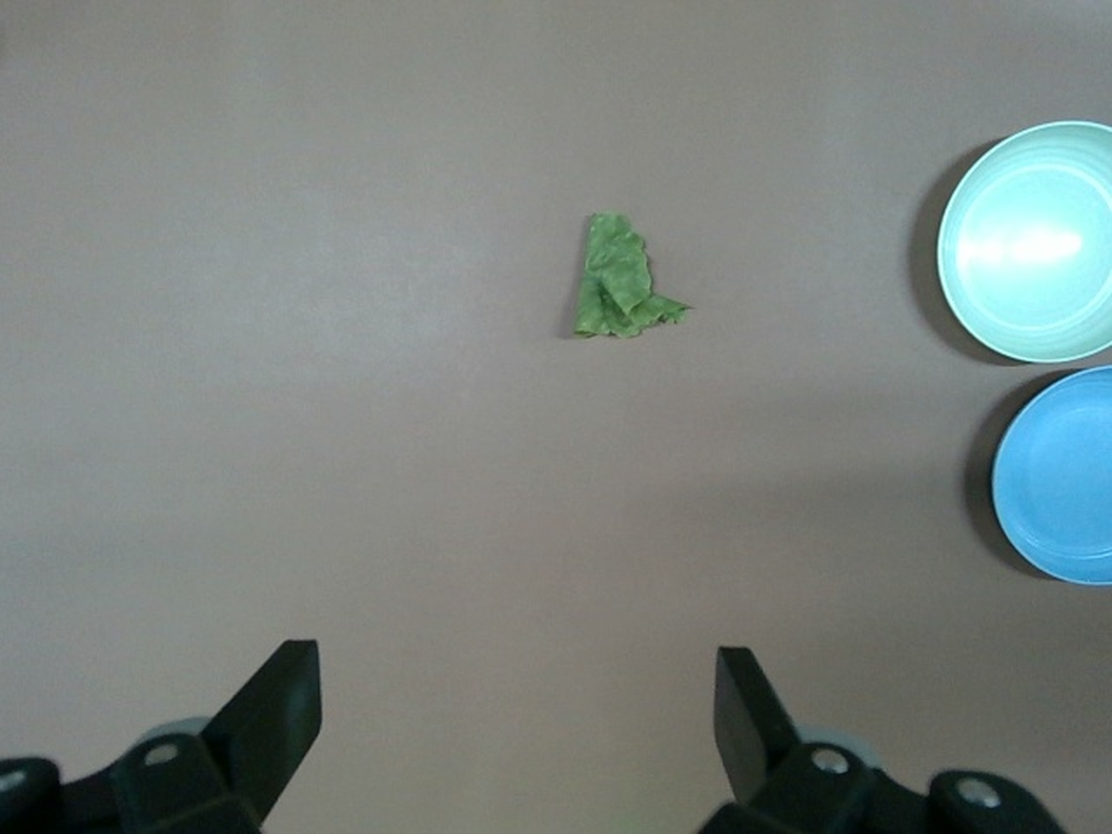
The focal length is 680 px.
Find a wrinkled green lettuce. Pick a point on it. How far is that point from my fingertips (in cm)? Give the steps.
Where the fingertips would meet: pixel (519, 679), depth: about 16.4 cm
Wrinkled green lettuce: pixel (621, 284), depth: about 58.6 cm
Ahead = object depth - fingertip depth = 58.6 - 16.4 = 42.2 cm
Right of the fingertips: about 6.2 cm
Down from the fingertips: about -18.4 cm
Total distance = sqrt(ahead^2 + right^2 + down^2) = sqrt(42.2^2 + 6.2^2 + (-18.4)^2) = 46.5 cm
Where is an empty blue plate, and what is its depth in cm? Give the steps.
Position in the image: (1060, 475)
Opposite edges: (1051, 386), (1051, 574)
Apparent span = 574 - 386 = 188 px
True span: about 17.1 cm
Depth = focal length * true span / apparent span = 680 * 17.1 / 188 = 61.9 cm
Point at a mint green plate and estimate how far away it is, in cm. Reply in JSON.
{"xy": [1029, 240], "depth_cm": 58.1}
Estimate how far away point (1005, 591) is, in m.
0.627
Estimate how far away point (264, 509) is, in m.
0.636
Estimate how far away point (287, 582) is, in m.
0.644
